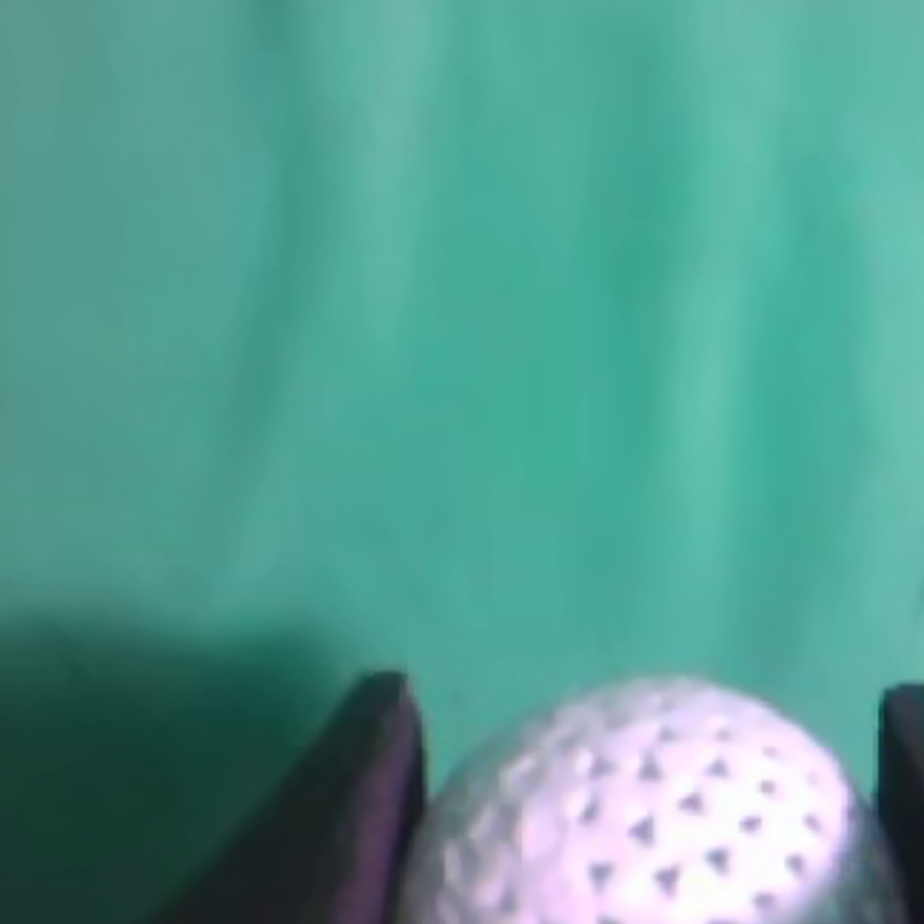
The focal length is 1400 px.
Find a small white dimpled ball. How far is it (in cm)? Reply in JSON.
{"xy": [651, 919], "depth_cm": 9.6}
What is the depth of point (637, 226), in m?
0.222
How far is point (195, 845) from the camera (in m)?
0.238
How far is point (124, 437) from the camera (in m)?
0.230
